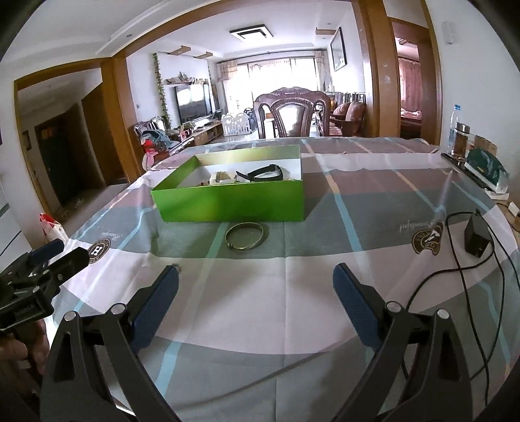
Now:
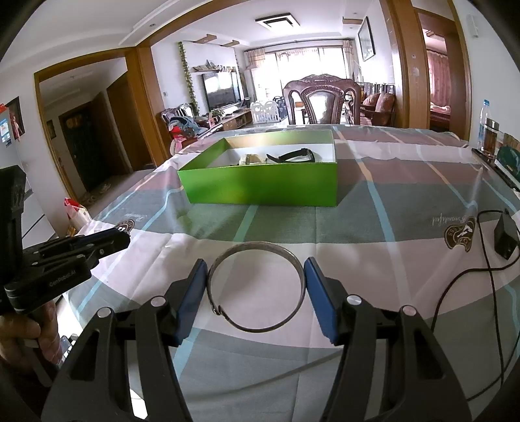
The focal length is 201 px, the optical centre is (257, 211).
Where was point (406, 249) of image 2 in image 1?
[373, 257]
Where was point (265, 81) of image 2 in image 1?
[237, 93]
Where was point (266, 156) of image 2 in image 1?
[236, 173]
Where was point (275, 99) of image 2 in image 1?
[246, 111]
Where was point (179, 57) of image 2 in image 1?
[153, 69]
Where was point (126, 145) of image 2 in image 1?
[99, 159]
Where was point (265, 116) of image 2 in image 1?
[236, 128]
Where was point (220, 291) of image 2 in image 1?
[196, 306]
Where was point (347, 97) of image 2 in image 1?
[317, 107]
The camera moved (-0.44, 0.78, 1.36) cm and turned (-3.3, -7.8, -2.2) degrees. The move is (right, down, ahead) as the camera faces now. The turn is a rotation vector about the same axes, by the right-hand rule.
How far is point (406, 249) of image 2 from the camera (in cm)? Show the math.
Same point in image 1: (373, 257)
Lens distortion: too large to triangulate
Estimated depth ≈ 19.7 cm
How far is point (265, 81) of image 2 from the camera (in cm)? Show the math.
Same point in image 1: (237, 93)
Lens distortion: too large to triangulate
Estimated depth ≈ 500.9 cm
